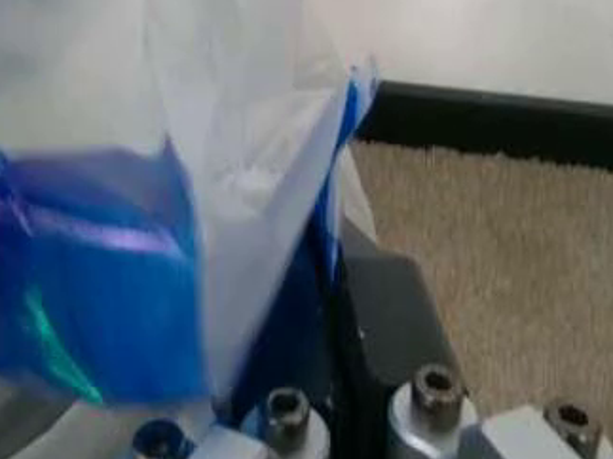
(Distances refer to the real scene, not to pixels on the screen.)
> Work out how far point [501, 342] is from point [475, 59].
~18.4cm
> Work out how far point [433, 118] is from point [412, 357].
~49.3cm
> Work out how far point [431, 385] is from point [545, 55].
~50.0cm
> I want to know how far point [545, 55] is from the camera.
~54.1cm
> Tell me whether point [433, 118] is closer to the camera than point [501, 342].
No
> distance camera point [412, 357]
~9.9cm
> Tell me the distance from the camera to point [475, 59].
~54.8cm
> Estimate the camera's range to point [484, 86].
~56.2cm
